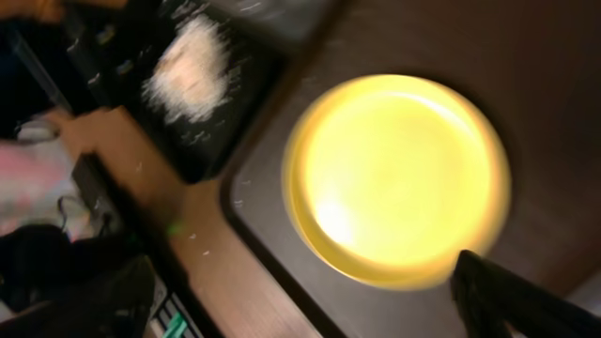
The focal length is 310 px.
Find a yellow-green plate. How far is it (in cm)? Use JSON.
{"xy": [395, 169], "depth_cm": 28.0}
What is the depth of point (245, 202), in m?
0.36
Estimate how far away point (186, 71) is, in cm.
41.2
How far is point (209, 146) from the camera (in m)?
0.39
